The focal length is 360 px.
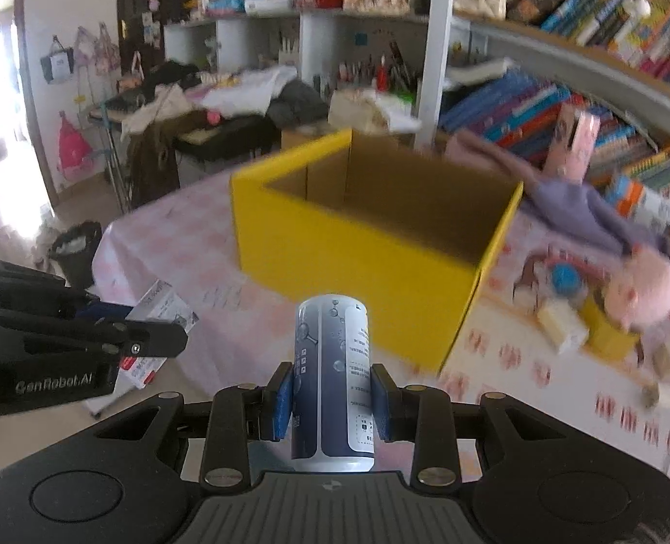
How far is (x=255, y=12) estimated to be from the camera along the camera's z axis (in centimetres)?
87.5

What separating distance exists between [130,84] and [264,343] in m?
2.232

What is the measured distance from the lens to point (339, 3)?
716 mm

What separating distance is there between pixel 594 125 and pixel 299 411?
0.684m

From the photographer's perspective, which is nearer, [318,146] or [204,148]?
[318,146]

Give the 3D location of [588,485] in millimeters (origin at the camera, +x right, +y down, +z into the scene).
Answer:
(46, 37, 44)

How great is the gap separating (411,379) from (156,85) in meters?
1.067

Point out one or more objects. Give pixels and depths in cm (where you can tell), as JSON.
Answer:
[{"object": "white charger block", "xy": [561, 324], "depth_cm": 32.6}, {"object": "pink pig plush", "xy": [643, 293]}, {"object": "table mat", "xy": [527, 366], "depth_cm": 31.2}, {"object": "blue-and-white cylindrical bottle", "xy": [332, 380], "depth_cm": 11.9}]

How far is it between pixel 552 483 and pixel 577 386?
329 mm

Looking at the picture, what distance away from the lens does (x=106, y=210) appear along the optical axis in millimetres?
1878

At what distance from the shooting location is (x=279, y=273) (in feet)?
1.154

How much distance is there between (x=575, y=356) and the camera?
1.057 feet

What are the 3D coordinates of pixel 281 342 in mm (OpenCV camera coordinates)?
(-49, 64, 324)

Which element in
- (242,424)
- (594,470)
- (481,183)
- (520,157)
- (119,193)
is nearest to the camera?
(594,470)

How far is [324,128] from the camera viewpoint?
673 mm

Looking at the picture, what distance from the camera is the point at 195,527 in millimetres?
41

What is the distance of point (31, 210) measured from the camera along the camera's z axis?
73.89 inches

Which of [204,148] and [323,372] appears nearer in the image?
[323,372]
